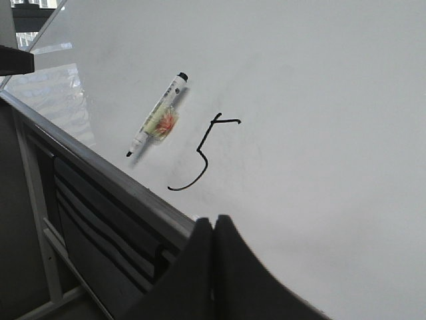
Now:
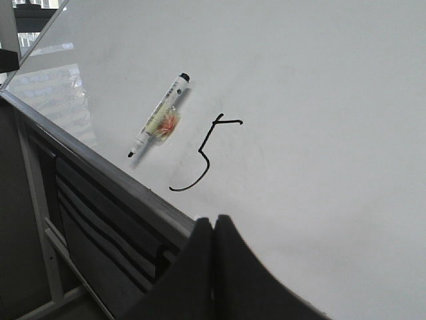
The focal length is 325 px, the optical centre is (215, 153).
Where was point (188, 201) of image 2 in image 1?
[187, 201]
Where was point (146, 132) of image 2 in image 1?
[144, 131]
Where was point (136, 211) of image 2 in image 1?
[134, 210]
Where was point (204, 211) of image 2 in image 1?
[202, 210]
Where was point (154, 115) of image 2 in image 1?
[152, 115]
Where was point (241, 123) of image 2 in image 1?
[239, 122]
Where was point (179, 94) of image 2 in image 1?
[177, 93]
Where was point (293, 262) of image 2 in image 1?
[291, 261]
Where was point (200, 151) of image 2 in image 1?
[198, 150]
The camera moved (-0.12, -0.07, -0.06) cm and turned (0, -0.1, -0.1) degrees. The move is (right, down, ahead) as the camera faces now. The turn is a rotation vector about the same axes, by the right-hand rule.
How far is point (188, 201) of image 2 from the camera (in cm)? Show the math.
Same point in image 1: (187, 201)
Lens distortion: small
Without the rotation = (187, 201) rotated by (0, 0.1, 0.1) degrees = (187, 201)
Disparity in x = 187 - 188 = -1 px, too small to triangulate
Estimated depth ≈ 37.5 cm
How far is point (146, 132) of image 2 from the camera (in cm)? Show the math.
Same point in image 1: (144, 131)
Lens distortion: small
Without the rotation = (144, 131) rotated by (0, 0.1, 0.1) degrees = (145, 131)
Disparity in x = 145 - 146 = -1 px, too small to triangulate
Estimated depth ≈ 42.9 cm
